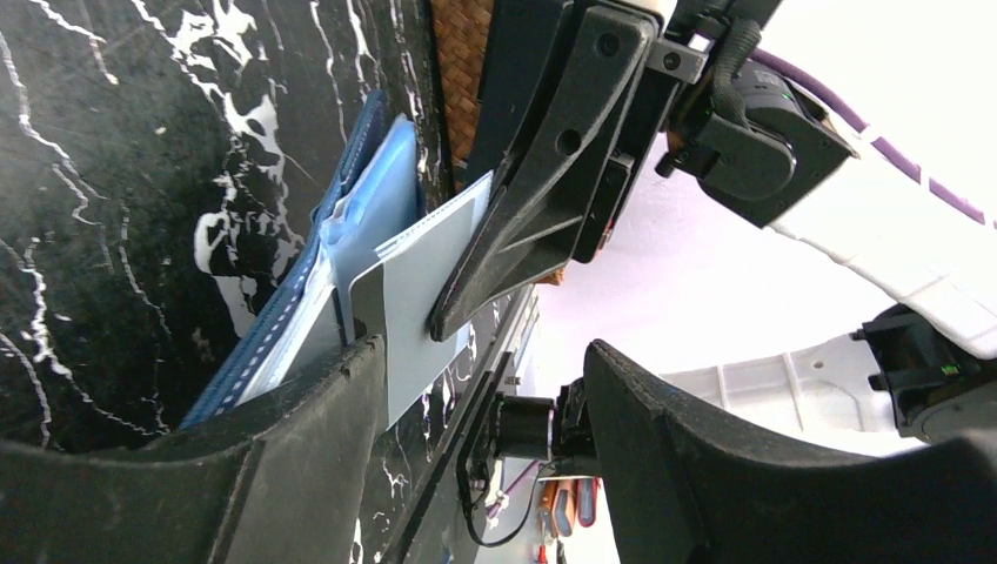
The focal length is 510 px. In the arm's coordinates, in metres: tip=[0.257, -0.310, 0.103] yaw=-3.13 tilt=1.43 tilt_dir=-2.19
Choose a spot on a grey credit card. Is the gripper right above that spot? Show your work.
Grey credit card: pixel (413, 283)
Going straight down, the gripper lands at: (218, 341)
Error right in the picture ≈ 0.000 m
Error up in the picture ≈ 0.019 m
Picture right, in the arm's axes = (cos(yaw), sin(yaw)) = (cos(-3.13), sin(-3.13)) = (-1.000, -0.012)
Picture up, in the arm's axes = (-sin(yaw), cos(yaw)) = (0.012, -1.000)
Move = error right × picture right + error up × picture up = 0.000 × (-1.000, -0.012) + 0.019 × (0.012, -1.000) = (0.000, -0.019) m
Goal = tip + move = (0.257, -0.310) + (0.000, -0.019) = (0.257, -0.329) m
Length of the move = √(0.000² + (-0.019)²) = 0.019 m
Lined up (within 0.02 m)? 0.019 < 0.02, so yes
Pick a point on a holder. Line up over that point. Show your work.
Holder: pixel (282, 319)
Going straight down, the gripper lands at: (218, 341)
Error right in the picture ≈ -0.040 m, after correcting for the viewing angle (in raw pixels, the point is right of the landing spot)
Error up in the picture ≈ 0.008 m
Picture right, in the arm's axes = (cos(yaw), sin(yaw)) = (cos(-3.13), sin(-3.13)) = (-1.000, -0.012)
Picture up, in the arm's axes = (-sin(yaw), cos(yaw)) = (0.012, -1.000)
Move = error right × picture right + error up × picture up = -0.040 × (-1.000, -0.012) + 0.008 × (0.012, -1.000) = (0.040, -0.008) m
Goal = tip + move = (0.257, -0.310) + (0.040, -0.008) = (0.297, -0.318) m
Length of the move = √(0.040² + (-0.008)²) = 0.041 m
Lined up before moving (within 0.02 m)? 0.041 ≥ 0.02, so no
